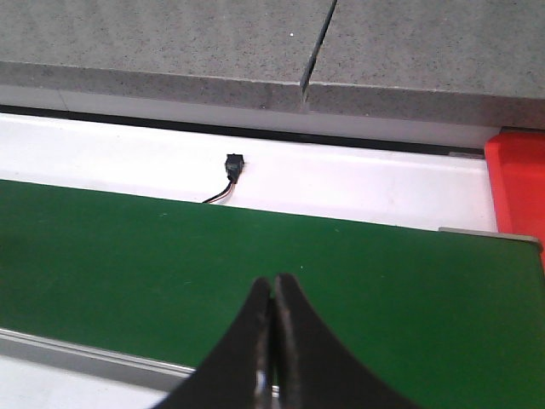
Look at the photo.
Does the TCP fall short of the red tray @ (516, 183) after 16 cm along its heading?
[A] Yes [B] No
[A]

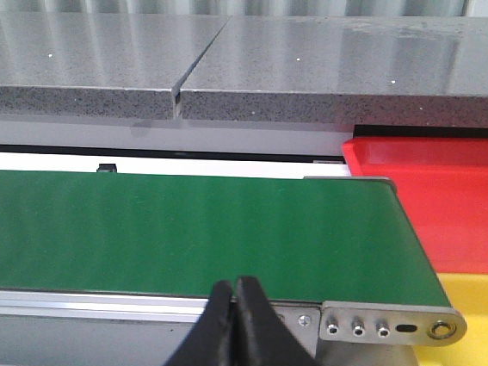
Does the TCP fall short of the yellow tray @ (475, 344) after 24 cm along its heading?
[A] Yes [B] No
[B]

